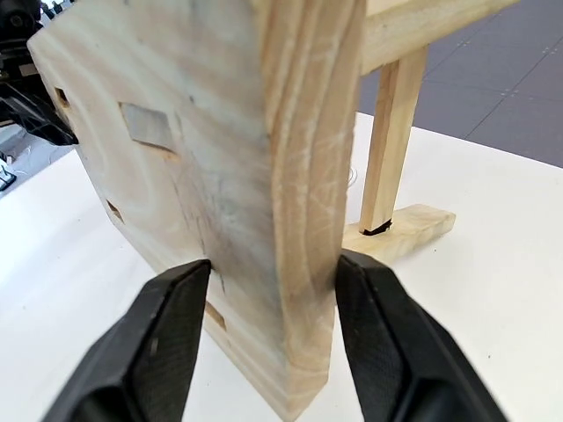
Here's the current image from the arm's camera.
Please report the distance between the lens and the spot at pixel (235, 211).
About 7.5 centimeters
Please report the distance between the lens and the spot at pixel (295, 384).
About 10.7 centimeters
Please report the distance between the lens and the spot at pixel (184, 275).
About 7.9 centimeters
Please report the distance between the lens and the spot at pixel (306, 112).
About 6.1 centimeters
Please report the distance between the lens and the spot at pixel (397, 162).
About 18.8 centimeters
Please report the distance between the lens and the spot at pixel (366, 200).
About 21.8 centimeters
